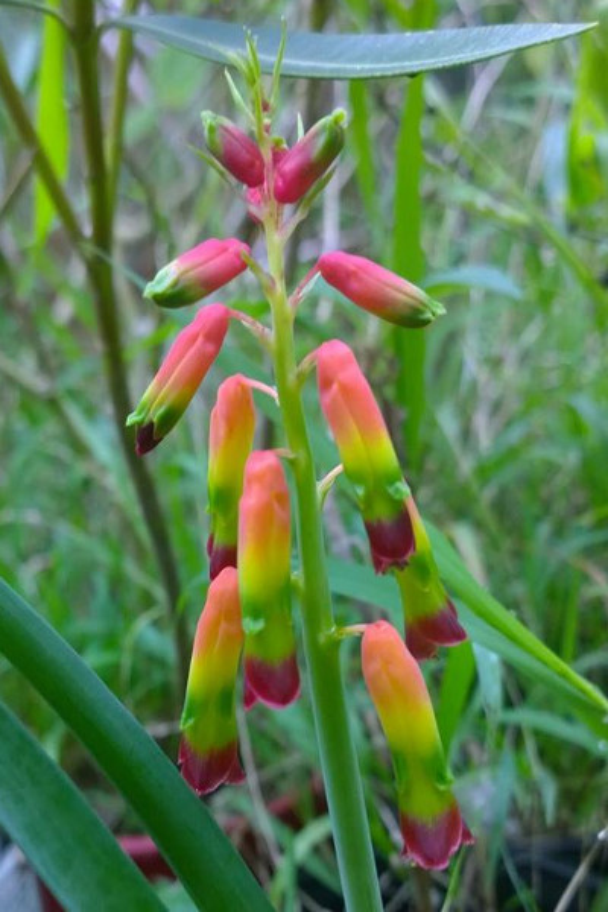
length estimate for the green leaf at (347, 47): 6.2 centimetres
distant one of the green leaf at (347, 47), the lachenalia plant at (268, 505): the green leaf
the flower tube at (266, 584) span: 2.7 centimetres
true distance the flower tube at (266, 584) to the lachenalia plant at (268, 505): 0.9 centimetres
